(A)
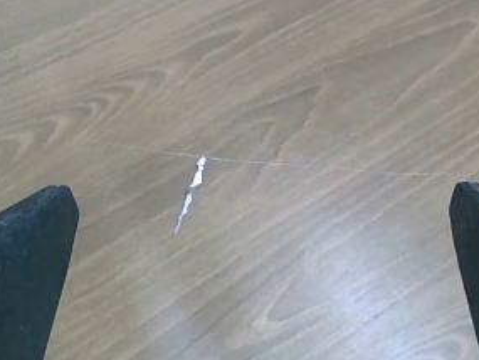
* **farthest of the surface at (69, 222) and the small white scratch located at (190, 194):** small white scratch located at (190, 194)
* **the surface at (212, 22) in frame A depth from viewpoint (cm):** 42.9
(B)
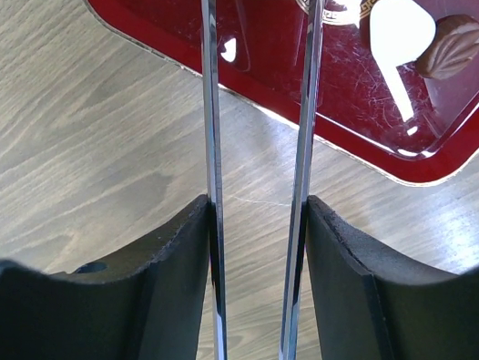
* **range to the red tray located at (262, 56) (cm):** 20.5
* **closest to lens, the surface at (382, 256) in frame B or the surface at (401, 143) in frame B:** surface at (382, 256) in frame B
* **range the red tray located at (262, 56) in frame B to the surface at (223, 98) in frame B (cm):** 3.9
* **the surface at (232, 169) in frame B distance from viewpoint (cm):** 25.6
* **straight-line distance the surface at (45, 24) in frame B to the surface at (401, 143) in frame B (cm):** 23.2
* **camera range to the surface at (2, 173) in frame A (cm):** 38.5
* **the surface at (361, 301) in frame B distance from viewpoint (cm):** 6.6
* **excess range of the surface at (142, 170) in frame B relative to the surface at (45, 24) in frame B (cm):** 4.9
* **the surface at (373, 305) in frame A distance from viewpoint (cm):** 40.5
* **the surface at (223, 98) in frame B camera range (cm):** 22.8
